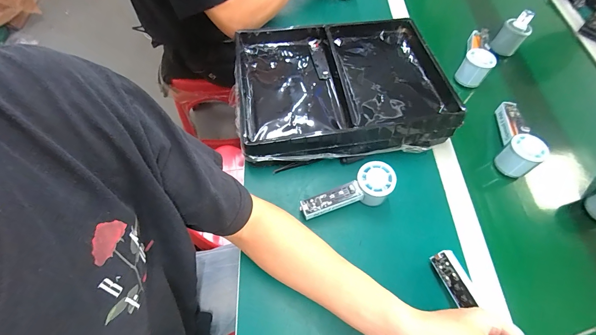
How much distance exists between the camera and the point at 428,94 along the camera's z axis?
0.548 m

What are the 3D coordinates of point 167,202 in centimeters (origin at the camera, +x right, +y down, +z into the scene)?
(-12.9, 3.5, 28.9)

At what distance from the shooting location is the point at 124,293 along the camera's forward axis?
0.869 ft

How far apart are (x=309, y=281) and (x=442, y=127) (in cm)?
34.1

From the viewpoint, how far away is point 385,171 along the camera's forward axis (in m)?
0.450

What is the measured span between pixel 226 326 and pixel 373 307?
1.207 ft

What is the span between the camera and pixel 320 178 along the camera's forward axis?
511 mm

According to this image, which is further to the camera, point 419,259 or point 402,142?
point 402,142

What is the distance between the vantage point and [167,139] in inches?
11.22

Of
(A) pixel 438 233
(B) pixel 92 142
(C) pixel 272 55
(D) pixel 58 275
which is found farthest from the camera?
(C) pixel 272 55

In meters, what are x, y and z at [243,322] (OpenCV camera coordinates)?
(-0.077, 0.217, 0.409)

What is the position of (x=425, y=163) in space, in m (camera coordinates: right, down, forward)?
(0.231, -0.008, 0.528)

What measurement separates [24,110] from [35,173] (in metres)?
0.043

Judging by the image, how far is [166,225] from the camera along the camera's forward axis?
12.16 inches

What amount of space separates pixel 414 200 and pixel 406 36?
0.363 m

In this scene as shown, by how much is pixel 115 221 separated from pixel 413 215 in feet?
1.368

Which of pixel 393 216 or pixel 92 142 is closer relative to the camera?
pixel 92 142

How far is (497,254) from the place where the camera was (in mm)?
605

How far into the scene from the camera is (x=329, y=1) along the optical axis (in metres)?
0.753

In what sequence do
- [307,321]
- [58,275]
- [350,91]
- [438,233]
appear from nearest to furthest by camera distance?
1. [58,275]
2. [307,321]
3. [438,233]
4. [350,91]

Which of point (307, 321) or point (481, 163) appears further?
point (481, 163)

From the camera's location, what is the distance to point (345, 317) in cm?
32.4

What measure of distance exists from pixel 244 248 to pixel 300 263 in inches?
3.31
